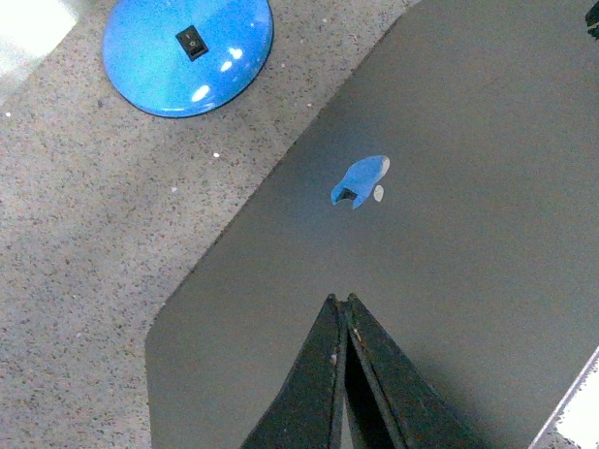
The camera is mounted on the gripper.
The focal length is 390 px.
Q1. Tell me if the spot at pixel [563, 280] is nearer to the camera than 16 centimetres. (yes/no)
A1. yes

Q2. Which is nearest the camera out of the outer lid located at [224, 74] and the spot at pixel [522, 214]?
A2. the spot at pixel [522, 214]

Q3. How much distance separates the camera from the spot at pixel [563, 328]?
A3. 10.0 centimetres

